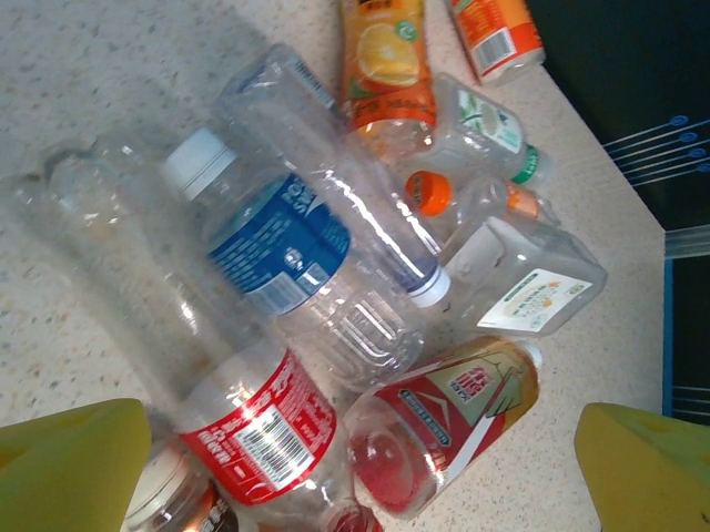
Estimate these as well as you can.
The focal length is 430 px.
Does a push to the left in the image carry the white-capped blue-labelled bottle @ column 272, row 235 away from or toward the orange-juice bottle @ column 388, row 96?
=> away from
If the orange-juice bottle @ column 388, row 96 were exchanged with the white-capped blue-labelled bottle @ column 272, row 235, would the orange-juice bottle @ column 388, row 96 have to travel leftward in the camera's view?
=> yes
